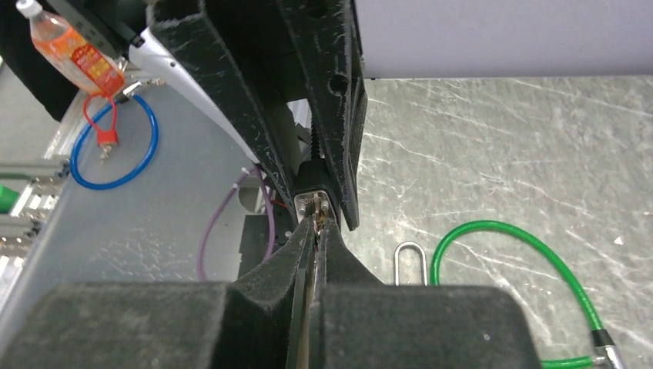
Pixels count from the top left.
the point at (204, 118) camera depth (centimetres) = 66.9
the point at (581, 340) camera depth (centimetres) = 43.0
the point at (406, 179) camera depth (centimetres) = 56.4
the point at (418, 16) camera depth (centimetres) = 58.4
the point at (120, 278) camera depth (centimetres) = 53.1
the point at (621, 173) camera depth (centimetres) = 53.1
camera-to-point at (161, 167) distance (centimetres) = 62.4
